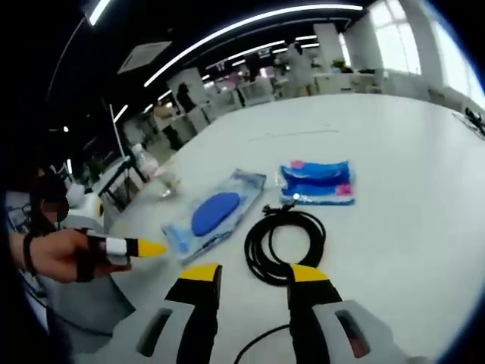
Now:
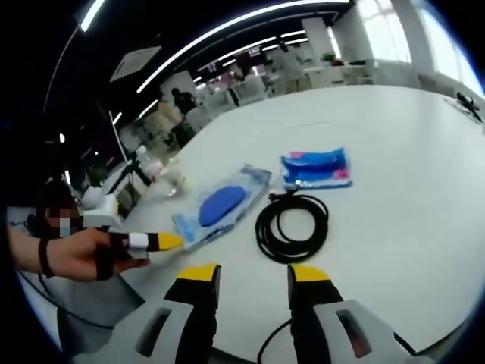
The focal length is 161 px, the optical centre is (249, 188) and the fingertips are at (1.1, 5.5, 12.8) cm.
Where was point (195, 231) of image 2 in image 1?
[188, 240]
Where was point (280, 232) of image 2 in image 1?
[270, 251]
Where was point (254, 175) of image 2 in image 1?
[249, 180]
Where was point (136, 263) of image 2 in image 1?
[117, 268]
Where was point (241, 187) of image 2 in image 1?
[235, 194]
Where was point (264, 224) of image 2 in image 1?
[254, 240]
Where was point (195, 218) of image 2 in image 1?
[187, 227]
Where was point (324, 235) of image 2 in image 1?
[319, 256]
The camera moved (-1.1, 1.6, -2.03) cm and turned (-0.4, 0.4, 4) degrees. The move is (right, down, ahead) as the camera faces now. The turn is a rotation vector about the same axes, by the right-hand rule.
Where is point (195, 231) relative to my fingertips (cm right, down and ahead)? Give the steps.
Same point in image 1: (188, 240)
Lens distortion: too large to triangulate
Depth: about 28.6 cm
Right of the camera: about -10.1 cm
Down from the camera: about 8.0 cm
From the fingertips = (right, down, depth) - fingertips = (-10.1, 8.0, 28.6) - (1.1, 5.5, 12.8) = (-11.2, 2.5, 15.8) cm
If I closed now, would that point be between the fingertips? no
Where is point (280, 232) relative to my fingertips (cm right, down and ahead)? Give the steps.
Same point in image 1: (270, 251)
Lens distortion: too large to triangulate
Depth: about 21.9 cm
Right of the camera: about 4.4 cm
Down from the camera: about 6.2 cm
From the fingertips = (right, down, depth) - fingertips = (4.4, 6.2, 21.9) - (1.1, 5.5, 12.8) = (3.3, 0.7, 9.1) cm
If I closed now, would that point be between the fingertips? no
